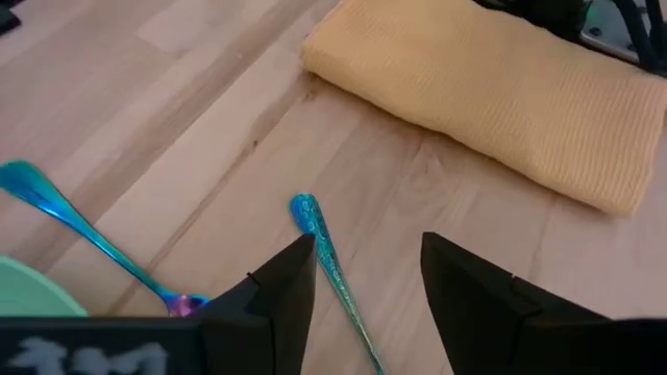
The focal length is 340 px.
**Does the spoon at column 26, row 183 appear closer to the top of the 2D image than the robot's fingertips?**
Yes.

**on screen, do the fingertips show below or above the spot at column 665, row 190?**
In the image, the fingertips are below the spot at column 665, row 190.

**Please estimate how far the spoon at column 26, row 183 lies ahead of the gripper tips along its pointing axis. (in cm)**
9 cm or so.

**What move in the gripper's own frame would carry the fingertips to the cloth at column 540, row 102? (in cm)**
Approximately 13 cm to the right, 3 cm up and 14 cm forward.

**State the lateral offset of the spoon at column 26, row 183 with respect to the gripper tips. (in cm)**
19 cm to the left to line up with the spoon at column 26, row 183.

